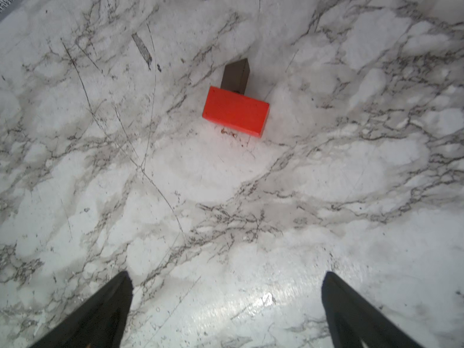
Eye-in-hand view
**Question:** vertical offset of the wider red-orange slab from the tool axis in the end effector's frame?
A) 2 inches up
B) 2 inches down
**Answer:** A)

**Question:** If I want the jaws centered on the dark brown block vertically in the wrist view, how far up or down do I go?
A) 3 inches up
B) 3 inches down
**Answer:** A)

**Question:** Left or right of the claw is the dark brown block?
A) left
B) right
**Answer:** B)

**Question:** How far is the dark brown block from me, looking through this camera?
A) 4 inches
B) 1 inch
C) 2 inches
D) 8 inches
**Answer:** D)

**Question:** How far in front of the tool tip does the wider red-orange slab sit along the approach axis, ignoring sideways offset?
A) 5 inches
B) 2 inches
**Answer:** A)

